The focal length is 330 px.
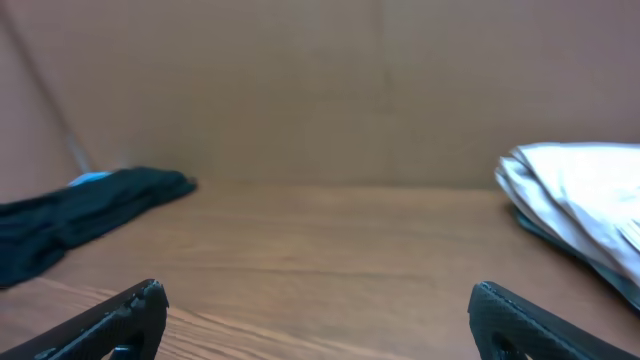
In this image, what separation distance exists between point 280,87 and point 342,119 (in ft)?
0.438

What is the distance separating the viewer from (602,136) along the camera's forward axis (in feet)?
1.639

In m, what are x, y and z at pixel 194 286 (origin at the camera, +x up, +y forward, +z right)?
(-0.141, 0.421, -0.160)

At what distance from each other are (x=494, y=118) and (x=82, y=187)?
0.870 metres

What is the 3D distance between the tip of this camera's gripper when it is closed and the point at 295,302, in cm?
30.2

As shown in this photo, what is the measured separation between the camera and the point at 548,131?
20.44 inches

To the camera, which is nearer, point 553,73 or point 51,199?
point 553,73

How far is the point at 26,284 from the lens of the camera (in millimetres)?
468

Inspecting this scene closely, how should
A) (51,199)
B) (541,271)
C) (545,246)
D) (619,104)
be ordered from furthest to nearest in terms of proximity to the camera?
(51,199) → (619,104) → (545,246) → (541,271)

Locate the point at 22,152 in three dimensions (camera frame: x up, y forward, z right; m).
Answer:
(0.068, 0.833, -0.765)

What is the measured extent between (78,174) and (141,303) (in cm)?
110.8

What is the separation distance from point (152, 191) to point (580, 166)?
0.746m

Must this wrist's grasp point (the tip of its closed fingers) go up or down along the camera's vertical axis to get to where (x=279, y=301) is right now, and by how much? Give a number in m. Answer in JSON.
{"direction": "down", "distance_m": 0.109}

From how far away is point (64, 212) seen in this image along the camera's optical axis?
2.022ft

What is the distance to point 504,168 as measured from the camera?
477 mm

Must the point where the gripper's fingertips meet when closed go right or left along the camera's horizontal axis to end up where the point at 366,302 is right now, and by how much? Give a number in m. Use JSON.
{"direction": "right", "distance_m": 0.055}

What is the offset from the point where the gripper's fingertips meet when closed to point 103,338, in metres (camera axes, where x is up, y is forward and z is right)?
(0.001, -0.027, -0.045)

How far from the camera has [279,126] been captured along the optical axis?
659mm

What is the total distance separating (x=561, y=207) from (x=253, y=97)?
0.531 m

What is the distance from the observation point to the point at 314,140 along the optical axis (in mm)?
649

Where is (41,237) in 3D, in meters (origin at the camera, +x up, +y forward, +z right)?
(-0.097, 0.531, -0.456)

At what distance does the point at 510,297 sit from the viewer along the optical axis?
0.257ft

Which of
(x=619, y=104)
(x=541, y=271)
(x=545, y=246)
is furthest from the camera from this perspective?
(x=619, y=104)

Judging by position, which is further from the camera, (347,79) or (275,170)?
(275,170)

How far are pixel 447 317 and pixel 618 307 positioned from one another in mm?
164

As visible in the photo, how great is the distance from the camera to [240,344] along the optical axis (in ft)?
1.077

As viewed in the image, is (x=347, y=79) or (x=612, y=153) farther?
(x=347, y=79)
